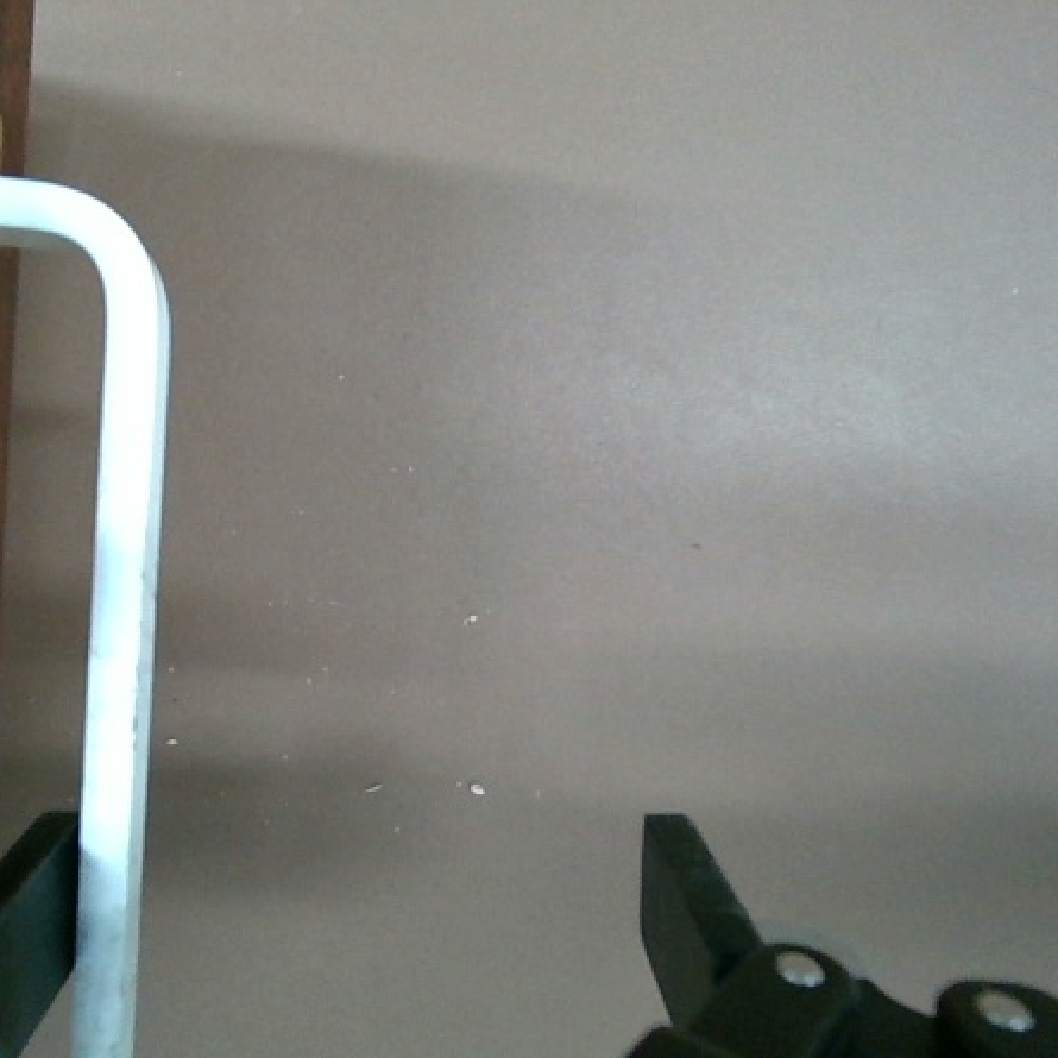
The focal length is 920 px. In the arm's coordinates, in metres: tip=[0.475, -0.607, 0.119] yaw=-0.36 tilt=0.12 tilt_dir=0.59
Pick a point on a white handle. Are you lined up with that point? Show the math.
White handle: at (5, 212)
Going straight down, the gripper lands at: (369, 717)
Error right in the image ≈ -0.051 m
Error up in the image ≈ 0.106 m
Image right, in the arm's axes = (cos(yaw), sin(yaw)) = (cos(-0.36), sin(-0.36)) = (0.936, -0.352)
Image up, in the arm's axes = (-sin(yaw), cos(yaw)) = (0.352, 0.936)
Move = error right · image right + error up · image up = -0.051 · (0.936, -0.352) + 0.106 · (0.352, 0.936) = (-0.010, 0.117) m
New position = tip + move = (0.475, -0.607) + (-0.010, 0.117) = (0.465, -0.490) m
Distance to move = √((-0.010)² + 0.117²) = 0.117 m
Lined up (within 0.02 m)? 0.117 ≥ 0.02, so no
